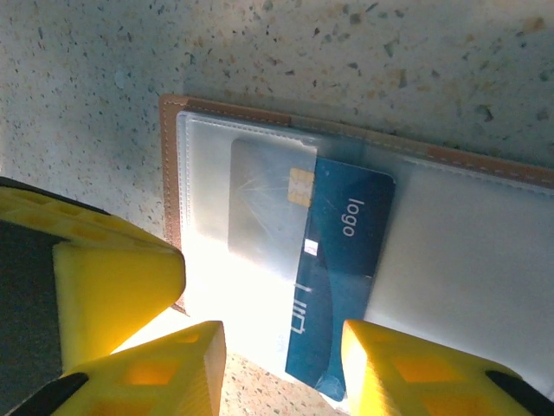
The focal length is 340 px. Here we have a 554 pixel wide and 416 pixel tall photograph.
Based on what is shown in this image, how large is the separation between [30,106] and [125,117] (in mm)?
92

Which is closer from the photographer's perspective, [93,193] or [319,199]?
[319,199]

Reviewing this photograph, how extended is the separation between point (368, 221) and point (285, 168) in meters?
0.029

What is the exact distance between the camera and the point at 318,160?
0.095 meters

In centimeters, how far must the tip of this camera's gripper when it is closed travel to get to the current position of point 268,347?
4.5

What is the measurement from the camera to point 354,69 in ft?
0.313

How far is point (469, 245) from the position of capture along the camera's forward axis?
0.082 meters

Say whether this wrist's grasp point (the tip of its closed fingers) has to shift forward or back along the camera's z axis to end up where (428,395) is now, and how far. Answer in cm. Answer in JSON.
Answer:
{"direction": "back", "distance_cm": 3.6}

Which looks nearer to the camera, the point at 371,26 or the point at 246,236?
the point at 371,26

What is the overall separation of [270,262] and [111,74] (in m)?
0.114

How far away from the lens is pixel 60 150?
0.652 ft

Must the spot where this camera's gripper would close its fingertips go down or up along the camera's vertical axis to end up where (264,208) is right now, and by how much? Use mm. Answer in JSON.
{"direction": "up", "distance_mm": 36}

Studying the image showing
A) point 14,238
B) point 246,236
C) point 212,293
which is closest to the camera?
point 14,238

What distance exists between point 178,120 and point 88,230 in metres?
0.054

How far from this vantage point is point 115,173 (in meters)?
0.175

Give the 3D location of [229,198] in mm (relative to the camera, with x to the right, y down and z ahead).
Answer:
(-17, -4, 118)

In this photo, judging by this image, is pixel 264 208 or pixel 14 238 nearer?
pixel 14 238

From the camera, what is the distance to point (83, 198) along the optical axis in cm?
20.1

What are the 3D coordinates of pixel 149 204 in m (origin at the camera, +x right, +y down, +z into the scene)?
(-0.064, -0.003, 0.167)

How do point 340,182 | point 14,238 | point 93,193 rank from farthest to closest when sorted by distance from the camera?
point 93,193 > point 340,182 > point 14,238

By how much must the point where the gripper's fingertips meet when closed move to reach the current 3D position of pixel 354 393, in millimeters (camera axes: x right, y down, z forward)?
(17, 9, -13)

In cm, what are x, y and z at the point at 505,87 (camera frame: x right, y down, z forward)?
(5.3, -2.9, 7.8)

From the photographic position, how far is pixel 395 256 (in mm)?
94

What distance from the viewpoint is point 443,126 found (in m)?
0.088

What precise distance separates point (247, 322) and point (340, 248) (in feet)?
0.190

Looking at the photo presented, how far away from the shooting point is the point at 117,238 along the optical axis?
0.311ft

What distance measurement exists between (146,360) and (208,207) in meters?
0.065
